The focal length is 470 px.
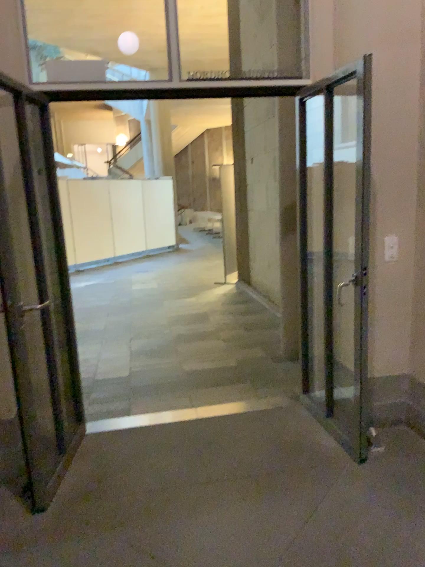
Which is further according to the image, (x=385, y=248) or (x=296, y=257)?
(x=296, y=257)

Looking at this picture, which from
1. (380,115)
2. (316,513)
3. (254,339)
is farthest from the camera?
(254,339)

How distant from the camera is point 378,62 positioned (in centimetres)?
266

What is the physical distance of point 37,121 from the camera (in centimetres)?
276

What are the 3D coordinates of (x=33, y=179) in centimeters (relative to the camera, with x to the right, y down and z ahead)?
(-107, -59, 282)

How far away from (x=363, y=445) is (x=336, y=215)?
53.4 inches

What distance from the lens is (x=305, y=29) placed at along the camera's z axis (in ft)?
10.5

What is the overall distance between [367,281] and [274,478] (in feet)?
4.09

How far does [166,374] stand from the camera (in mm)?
4055

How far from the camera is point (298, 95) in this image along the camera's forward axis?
294 centimetres

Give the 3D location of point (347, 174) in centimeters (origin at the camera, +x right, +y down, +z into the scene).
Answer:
(81, -61, 281)

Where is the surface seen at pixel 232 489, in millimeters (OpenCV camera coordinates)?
(109, 1112, 2471)

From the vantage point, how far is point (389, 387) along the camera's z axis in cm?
297

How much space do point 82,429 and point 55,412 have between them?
45 centimetres

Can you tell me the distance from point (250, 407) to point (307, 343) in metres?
0.62

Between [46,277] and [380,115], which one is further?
[46,277]

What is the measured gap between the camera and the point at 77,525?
7.43 ft

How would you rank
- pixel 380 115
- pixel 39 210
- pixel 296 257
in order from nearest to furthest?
1. pixel 380 115
2. pixel 39 210
3. pixel 296 257

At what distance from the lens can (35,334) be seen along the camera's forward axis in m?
2.56

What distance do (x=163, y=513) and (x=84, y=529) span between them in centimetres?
38

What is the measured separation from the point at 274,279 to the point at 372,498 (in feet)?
8.94

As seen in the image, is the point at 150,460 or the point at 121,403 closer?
the point at 150,460

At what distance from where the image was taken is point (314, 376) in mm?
3434
